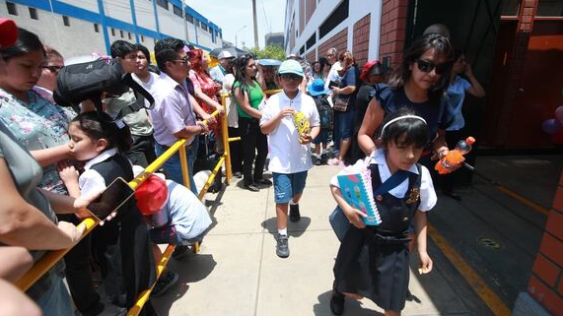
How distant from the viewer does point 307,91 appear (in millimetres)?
5811

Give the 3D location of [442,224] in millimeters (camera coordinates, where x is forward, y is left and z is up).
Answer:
(3370, -1838, -766)

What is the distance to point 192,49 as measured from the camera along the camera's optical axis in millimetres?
4772

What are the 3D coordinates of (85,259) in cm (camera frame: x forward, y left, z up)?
(207, 133, -69)

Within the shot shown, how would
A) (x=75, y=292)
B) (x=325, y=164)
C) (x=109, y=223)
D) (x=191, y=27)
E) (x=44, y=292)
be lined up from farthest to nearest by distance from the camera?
1. (x=191, y=27)
2. (x=325, y=164)
3. (x=75, y=292)
4. (x=109, y=223)
5. (x=44, y=292)

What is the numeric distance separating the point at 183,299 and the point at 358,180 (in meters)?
1.80

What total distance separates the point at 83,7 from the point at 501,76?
2247cm

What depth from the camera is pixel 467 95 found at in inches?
151

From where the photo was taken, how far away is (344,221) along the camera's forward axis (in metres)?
1.96

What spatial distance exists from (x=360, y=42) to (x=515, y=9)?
8.80 feet

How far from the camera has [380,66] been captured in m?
3.98

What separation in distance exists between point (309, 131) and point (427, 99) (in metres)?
1.11

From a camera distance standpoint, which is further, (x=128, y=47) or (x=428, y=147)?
(x=128, y=47)

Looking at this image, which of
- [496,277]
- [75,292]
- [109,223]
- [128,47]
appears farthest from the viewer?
[128,47]

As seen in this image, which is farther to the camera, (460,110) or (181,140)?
(460,110)

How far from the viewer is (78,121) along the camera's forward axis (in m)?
1.71

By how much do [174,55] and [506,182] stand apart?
494 cm

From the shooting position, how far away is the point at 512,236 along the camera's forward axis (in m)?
3.08

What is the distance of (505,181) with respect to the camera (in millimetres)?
4505

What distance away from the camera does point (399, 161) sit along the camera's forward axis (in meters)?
1.59

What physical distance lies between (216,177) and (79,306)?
94.4 inches

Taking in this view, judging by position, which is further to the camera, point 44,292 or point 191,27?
point 191,27

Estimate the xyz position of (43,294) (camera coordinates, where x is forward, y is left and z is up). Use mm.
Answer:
(1240, 966, -557)
